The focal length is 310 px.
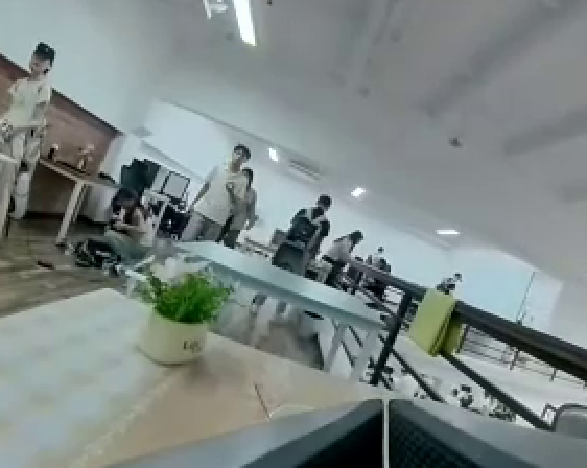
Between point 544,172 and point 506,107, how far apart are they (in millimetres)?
1249

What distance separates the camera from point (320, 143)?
12.989 ft

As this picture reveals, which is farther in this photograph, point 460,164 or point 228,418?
point 460,164

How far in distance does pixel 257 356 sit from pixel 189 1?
3817mm

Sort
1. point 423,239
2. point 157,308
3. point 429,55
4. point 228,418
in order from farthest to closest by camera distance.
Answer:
1. point 423,239
2. point 429,55
3. point 157,308
4. point 228,418

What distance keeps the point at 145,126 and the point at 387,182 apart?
321.6 cm

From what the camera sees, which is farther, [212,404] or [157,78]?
[157,78]

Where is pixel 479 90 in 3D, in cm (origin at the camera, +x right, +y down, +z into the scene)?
(194.8, -162.7, 287.9)

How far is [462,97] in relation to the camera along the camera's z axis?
3.119 meters

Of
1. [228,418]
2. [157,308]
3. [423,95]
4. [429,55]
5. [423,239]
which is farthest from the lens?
[423,239]

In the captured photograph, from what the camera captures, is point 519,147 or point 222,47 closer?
point 519,147

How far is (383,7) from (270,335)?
309.0 cm

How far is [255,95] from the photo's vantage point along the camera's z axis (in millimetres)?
3960

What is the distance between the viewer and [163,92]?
397.9 centimetres

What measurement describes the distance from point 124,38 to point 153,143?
1.395 meters

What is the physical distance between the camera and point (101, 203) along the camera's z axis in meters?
3.734

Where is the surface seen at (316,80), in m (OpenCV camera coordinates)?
(0.229, -1.974, 3.868)

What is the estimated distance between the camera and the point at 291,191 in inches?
189.04

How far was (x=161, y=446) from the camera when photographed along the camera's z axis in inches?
12.60

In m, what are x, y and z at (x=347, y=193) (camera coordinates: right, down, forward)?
(0.738, -0.573, 4.313)

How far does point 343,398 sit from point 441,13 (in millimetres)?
3046

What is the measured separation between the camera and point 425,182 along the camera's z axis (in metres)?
3.844

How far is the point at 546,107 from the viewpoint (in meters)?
2.525
